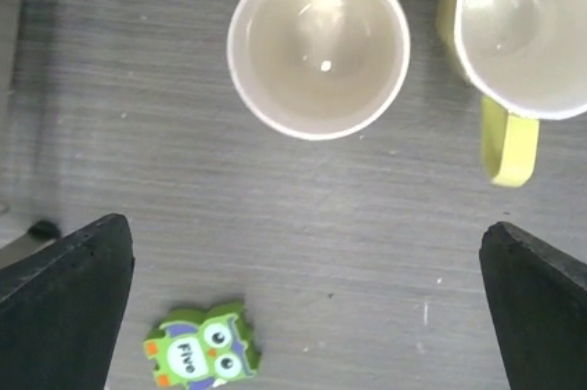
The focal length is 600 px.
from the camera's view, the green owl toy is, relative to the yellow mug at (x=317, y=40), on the left.
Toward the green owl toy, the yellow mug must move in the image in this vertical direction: down.
